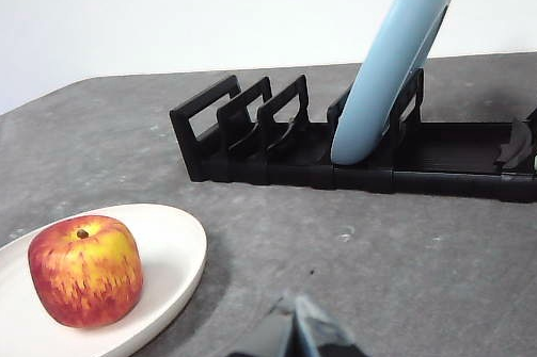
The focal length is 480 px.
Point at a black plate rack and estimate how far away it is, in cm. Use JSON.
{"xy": [440, 158], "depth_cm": 45.4}
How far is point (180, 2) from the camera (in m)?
0.86
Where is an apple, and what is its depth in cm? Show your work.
Position in the image: (84, 259)
Edges: (72, 219), (101, 325)
Size in the image = √((101 − 72)² + (325 − 219)²) = 110 px
Real size ≈ 7.6 cm
Depth = focal length × real size / size in the image = 480 × 7.6 / 110 = 33.2 cm
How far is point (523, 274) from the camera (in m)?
0.31
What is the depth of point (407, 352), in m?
0.28
